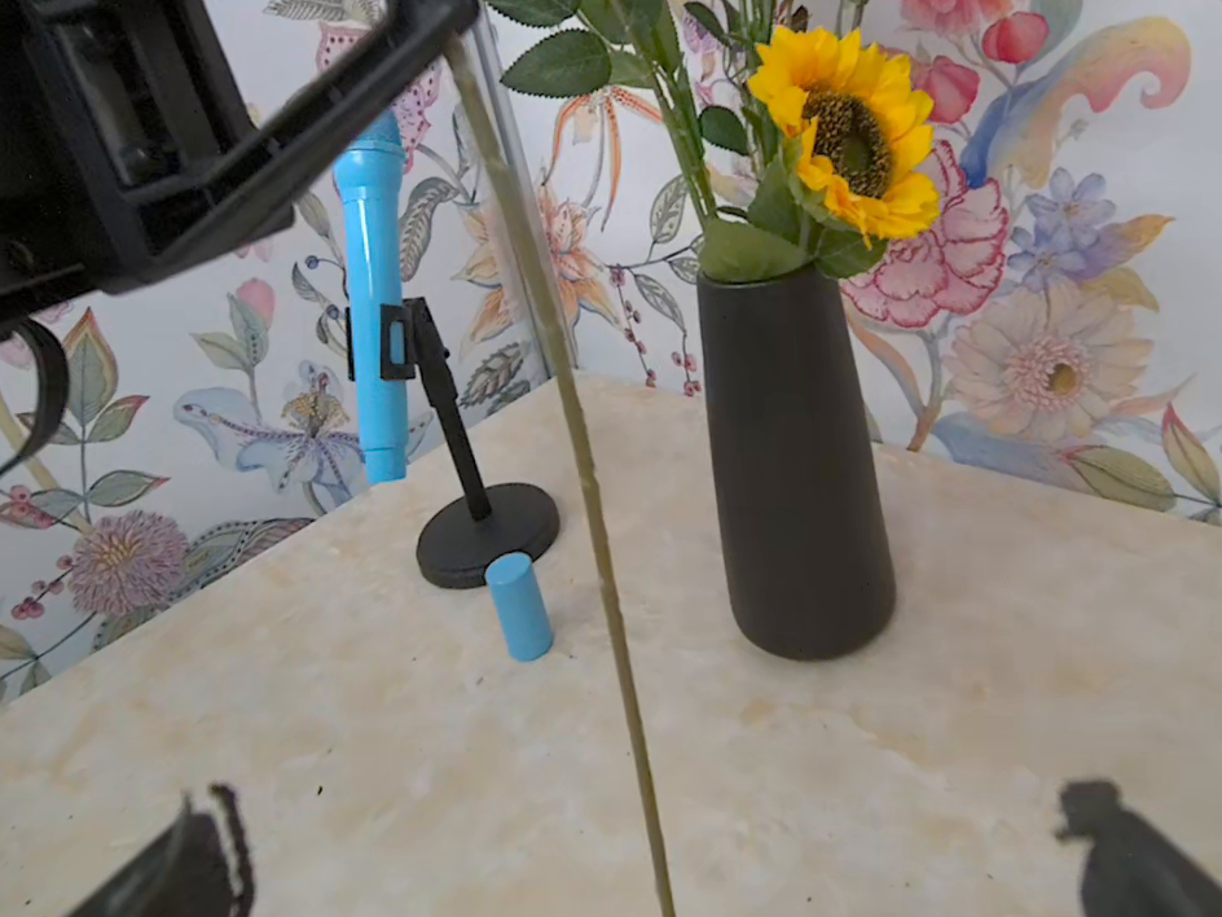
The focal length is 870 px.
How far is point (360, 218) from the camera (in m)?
0.558
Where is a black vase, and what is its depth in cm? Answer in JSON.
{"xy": [790, 448], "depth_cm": 43.8}
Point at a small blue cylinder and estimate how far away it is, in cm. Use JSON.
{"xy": [514, 571], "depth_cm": 53.8}
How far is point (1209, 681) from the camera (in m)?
0.423
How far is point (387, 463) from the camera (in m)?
0.564
